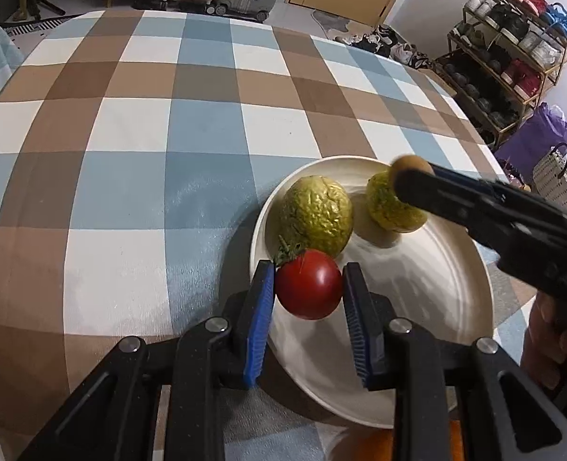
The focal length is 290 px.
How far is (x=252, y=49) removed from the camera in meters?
0.326

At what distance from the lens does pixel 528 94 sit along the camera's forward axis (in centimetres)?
102.0

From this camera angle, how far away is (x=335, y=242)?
173 millimetres

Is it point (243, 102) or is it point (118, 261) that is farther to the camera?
point (243, 102)

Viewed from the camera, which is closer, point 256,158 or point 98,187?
point 98,187

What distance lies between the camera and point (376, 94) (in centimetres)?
36.8

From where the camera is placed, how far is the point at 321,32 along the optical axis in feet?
5.936

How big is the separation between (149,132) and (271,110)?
124mm

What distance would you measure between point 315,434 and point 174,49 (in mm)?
388

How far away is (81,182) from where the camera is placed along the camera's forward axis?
173 millimetres

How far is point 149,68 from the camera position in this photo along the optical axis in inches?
9.82

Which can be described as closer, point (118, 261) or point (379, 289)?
point (118, 261)

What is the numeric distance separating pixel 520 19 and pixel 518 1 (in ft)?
0.411

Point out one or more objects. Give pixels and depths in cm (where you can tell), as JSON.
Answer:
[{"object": "white plate", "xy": [449, 277], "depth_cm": 23.0}, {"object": "red tomato", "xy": [309, 291], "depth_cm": 11.5}, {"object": "orange", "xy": [376, 459]}, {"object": "checked tablecloth", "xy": [127, 135], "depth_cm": 20.5}]

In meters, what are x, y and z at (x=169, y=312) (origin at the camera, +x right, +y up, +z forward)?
(-0.067, -0.049, 0.159)

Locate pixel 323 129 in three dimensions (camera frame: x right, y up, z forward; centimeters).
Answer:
(4.1, 10.3, 28.5)

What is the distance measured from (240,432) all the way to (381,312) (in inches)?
4.60

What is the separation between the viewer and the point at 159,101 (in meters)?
0.233
